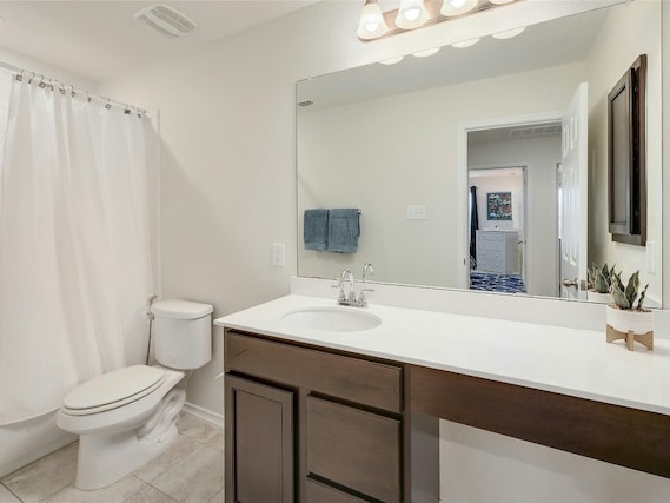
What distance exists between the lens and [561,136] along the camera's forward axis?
130 cm

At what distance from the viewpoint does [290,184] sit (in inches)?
72.0

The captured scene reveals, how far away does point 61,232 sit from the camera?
178 centimetres

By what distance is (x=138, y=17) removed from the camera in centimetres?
178

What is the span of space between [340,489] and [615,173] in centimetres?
140

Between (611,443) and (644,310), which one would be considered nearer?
(611,443)

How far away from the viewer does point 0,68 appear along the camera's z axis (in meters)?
2.11

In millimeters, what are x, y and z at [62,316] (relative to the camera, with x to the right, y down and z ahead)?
(-1407, 335, 1770)

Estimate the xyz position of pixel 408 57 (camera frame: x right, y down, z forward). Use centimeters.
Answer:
(32, -85, 154)

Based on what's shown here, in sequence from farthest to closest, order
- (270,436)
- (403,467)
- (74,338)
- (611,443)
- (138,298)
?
(138,298) → (74,338) → (270,436) → (403,467) → (611,443)

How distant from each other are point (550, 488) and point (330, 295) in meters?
1.13

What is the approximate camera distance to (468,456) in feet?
4.71

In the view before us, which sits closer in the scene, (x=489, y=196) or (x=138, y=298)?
(x=489, y=196)

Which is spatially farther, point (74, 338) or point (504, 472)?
point (74, 338)

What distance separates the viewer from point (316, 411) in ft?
3.75

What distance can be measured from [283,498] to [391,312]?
78 centimetres

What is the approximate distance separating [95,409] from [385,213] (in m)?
1.58

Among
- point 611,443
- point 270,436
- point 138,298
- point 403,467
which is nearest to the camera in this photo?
point 611,443

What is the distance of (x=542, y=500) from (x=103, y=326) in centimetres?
224

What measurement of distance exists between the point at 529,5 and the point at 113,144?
218 cm

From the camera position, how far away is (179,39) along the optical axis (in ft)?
6.59

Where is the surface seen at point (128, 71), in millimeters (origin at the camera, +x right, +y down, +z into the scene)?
(-1431, -1249, 2389)

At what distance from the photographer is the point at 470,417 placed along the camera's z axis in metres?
0.94
